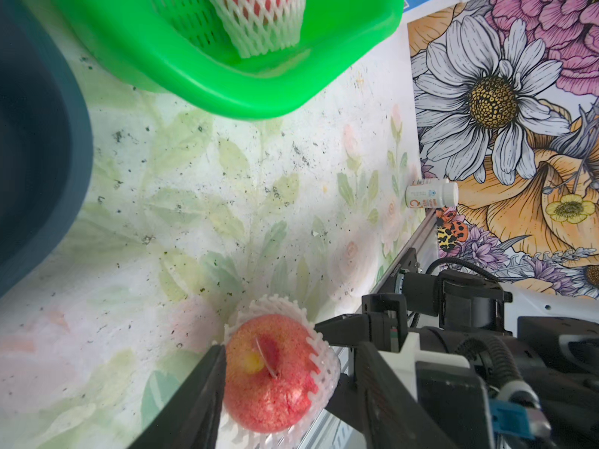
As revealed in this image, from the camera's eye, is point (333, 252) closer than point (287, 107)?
No

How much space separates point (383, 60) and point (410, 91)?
5.10 inches

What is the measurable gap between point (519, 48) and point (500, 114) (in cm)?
10.9

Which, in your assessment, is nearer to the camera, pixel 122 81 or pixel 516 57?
pixel 122 81

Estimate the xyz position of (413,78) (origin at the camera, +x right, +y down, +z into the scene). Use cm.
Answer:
(27.0, -32.7, 59.6)

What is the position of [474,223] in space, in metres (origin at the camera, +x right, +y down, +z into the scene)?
(0.429, -0.004, 0.630)

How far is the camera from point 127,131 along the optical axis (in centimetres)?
14.3

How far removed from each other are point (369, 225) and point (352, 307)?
114mm

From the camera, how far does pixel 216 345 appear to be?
0.092 metres

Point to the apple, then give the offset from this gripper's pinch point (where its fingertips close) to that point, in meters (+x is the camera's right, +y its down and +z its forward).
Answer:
(270,373), offset (-0.015, 0.030, 0.045)

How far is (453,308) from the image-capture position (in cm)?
37.7

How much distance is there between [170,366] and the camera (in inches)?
6.47

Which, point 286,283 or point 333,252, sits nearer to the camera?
point 286,283

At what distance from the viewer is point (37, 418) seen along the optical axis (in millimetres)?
118

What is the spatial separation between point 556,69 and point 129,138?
0.685 m

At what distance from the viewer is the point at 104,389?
0.452 ft

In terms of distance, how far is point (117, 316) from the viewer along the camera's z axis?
0.464 ft

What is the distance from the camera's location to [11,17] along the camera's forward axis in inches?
2.57
